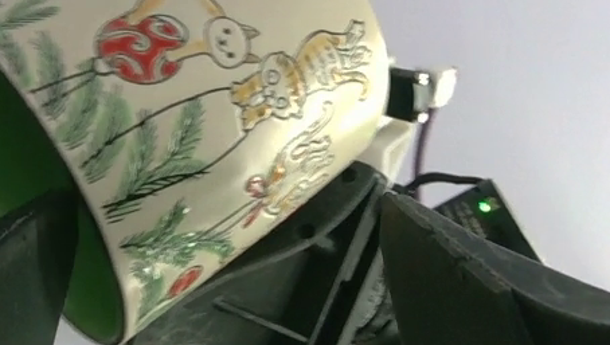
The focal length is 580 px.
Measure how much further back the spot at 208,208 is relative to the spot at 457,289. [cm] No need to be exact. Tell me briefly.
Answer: Just about 4 centimetres.
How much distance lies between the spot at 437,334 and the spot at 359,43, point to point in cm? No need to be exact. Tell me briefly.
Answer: My estimate is 9 centimetres.
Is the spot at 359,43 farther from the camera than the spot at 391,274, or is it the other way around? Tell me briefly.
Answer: The spot at 359,43 is further.
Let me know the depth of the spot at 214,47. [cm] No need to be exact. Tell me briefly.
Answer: The camera is 14 centimetres from the spot at 214,47.
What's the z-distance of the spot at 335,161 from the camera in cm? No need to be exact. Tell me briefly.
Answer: I'd say 18 centimetres.
